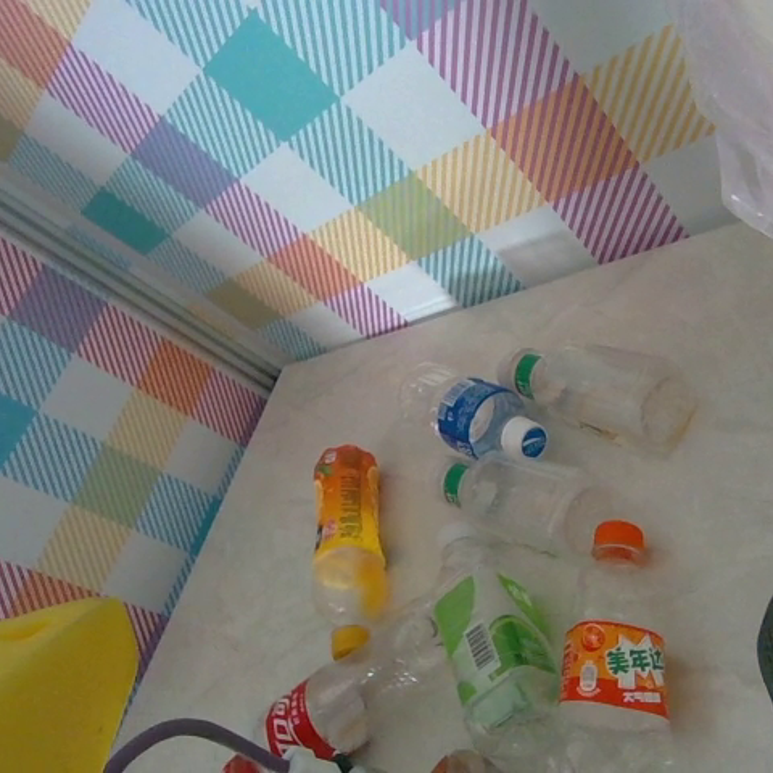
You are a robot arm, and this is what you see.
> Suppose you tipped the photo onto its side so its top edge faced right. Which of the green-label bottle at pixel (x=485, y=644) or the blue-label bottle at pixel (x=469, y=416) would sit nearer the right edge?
The blue-label bottle.
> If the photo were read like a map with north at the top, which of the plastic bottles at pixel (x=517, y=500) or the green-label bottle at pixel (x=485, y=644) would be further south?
The green-label bottle.
